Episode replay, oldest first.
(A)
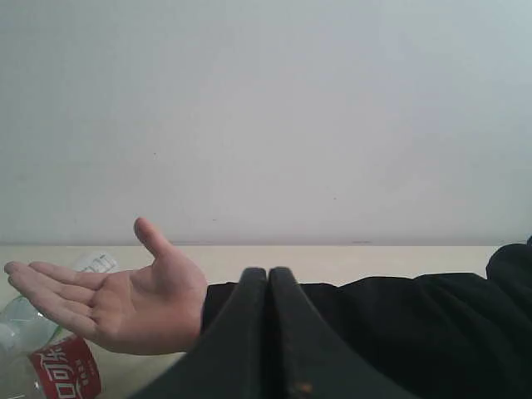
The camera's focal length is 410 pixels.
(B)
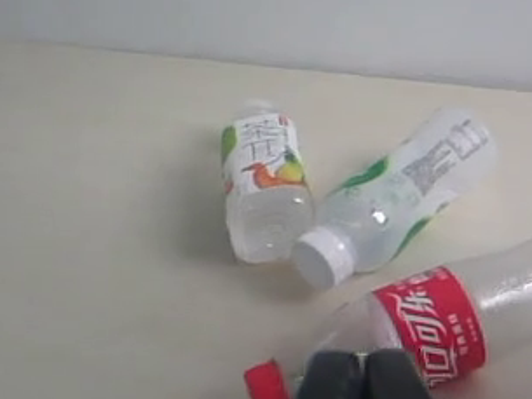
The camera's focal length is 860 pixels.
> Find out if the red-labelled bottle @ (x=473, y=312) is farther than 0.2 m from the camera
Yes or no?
Yes
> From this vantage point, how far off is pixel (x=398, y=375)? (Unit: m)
Roughly 0.106 m.
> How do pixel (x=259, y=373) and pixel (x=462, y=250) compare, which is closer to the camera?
Pixel (x=259, y=373) is nearer.
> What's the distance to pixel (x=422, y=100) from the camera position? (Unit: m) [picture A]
Roughly 0.623 m.
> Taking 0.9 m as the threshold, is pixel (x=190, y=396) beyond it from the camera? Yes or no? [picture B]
No
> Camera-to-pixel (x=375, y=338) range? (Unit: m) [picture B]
Depth: 0.487 m.
